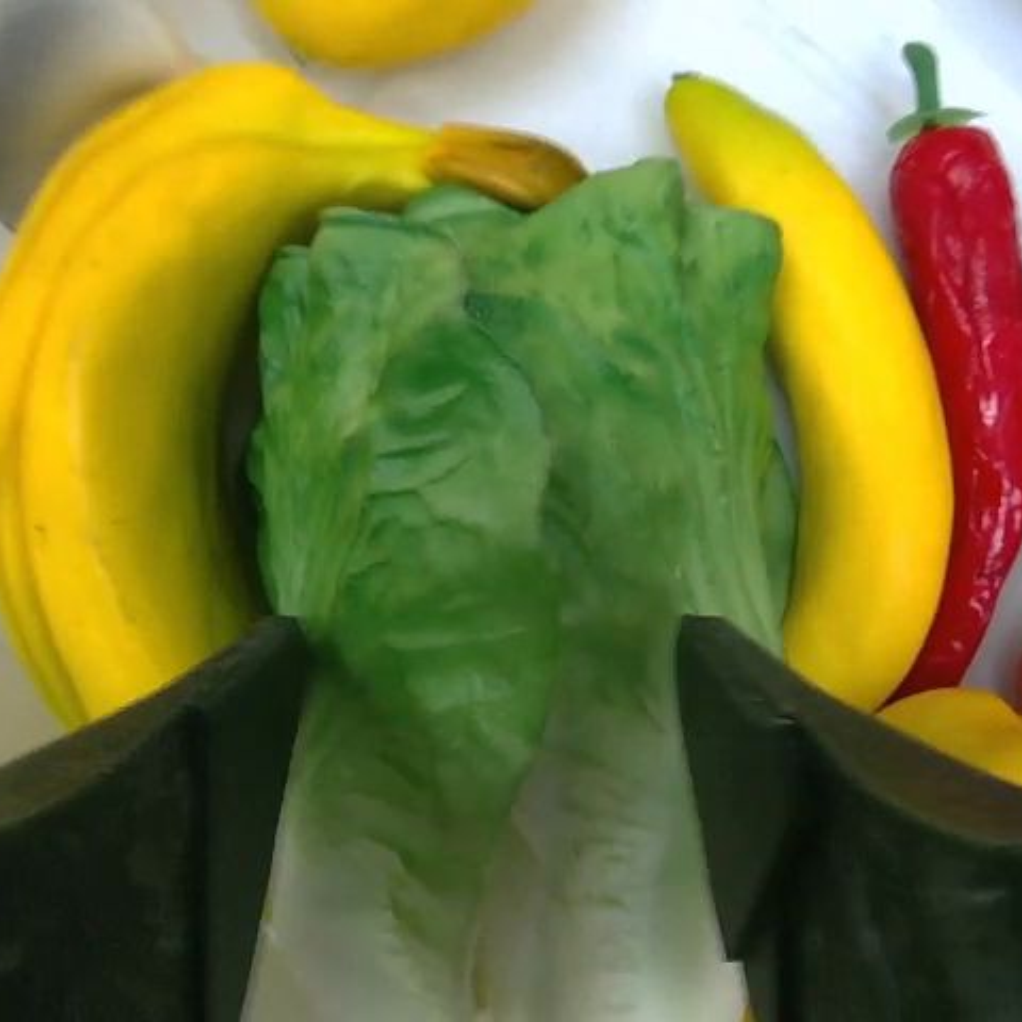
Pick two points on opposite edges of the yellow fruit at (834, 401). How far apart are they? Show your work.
Physical span ≈ 12.7 cm
Opposite edges: (771, 114), (897, 683)
Span in the image = √((897 − 771)² + (683 − 114)²) = 583 px
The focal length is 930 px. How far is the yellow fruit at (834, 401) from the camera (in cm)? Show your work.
Depth = focal length × physical span / span in the image = 930 × 12.7 / 583 = 20.3 cm
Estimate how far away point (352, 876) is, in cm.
13.9
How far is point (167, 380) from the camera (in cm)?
16.3
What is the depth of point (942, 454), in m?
0.195
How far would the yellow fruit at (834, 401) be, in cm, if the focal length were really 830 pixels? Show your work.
Depth = focal length × physical span / span in the image = 830 × 12.7 / 583 = 18.1 cm
